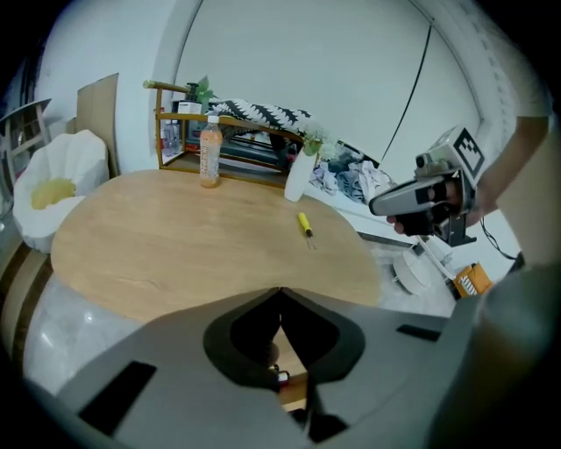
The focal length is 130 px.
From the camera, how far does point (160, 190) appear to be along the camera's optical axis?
12.67 inches

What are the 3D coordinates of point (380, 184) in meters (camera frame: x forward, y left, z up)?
(0.958, -0.851, 0.348)

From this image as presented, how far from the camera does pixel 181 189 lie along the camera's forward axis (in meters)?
0.357

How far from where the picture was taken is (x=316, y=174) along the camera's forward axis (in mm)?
977

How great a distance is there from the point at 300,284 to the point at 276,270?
5.5cm

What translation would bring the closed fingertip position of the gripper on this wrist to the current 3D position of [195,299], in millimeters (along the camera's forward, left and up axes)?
(59, 143, -63)

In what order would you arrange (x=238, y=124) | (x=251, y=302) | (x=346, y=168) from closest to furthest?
(x=251, y=302)
(x=238, y=124)
(x=346, y=168)

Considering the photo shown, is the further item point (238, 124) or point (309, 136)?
point (238, 124)

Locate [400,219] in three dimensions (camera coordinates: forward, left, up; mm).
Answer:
(159, -176, 8)

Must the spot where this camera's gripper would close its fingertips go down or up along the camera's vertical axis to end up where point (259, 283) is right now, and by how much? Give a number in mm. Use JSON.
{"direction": "down", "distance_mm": 53}

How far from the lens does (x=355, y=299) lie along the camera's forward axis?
254 millimetres

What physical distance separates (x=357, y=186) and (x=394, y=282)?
3.419ft

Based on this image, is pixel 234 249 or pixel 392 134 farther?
pixel 392 134

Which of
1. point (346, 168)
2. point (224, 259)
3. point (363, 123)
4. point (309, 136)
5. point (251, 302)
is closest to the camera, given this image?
point (251, 302)

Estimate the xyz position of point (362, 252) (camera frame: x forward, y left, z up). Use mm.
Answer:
(396, -268, -90)

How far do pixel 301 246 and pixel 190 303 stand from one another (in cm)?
26.3

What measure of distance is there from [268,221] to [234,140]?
1.390 m

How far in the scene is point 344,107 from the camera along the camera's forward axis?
0.704 m

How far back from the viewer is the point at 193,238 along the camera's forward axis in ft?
0.817

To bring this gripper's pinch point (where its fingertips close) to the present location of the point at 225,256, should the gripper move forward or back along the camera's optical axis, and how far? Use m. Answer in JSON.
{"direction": "forward", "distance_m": 0.137}

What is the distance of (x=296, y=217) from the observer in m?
0.428

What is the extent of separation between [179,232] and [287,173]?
72.5cm

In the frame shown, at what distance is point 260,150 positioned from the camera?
1171mm

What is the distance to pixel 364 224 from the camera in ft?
4.019

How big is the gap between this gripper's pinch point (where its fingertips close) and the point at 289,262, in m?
0.178

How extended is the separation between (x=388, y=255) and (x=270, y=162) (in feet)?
5.687

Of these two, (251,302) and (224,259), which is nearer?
(251,302)
